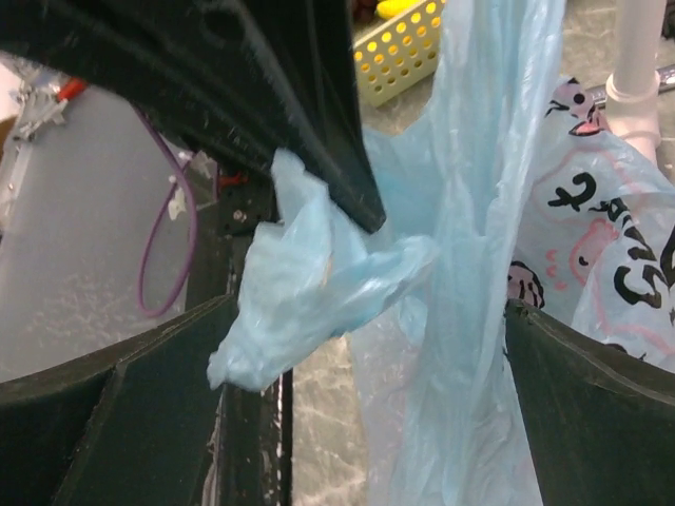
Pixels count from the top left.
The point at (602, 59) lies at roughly 36.4 cm from the camera.
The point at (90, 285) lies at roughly 57.9 cm from the camera.
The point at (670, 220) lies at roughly 21.6 cm from the camera.
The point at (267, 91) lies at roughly 11.2 cm from the camera.
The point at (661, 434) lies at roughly 6.0 cm from the camera.
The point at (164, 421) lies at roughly 10.6 cm from the camera.
